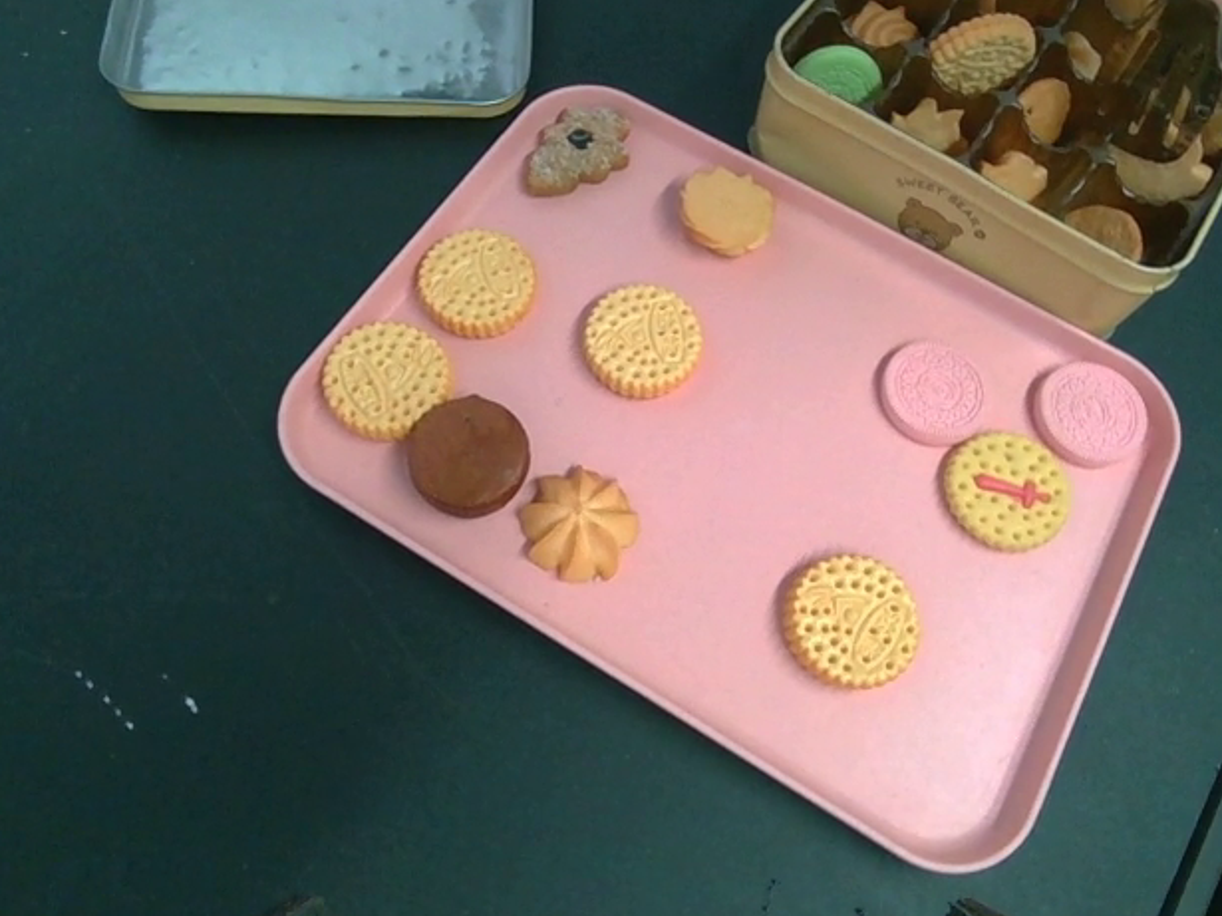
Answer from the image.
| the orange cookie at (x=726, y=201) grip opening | 3.7 cm |
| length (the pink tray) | 30.7 cm |
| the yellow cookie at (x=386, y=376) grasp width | 4.6 cm |
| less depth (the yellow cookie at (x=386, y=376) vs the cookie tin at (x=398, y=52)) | The yellow cookie |
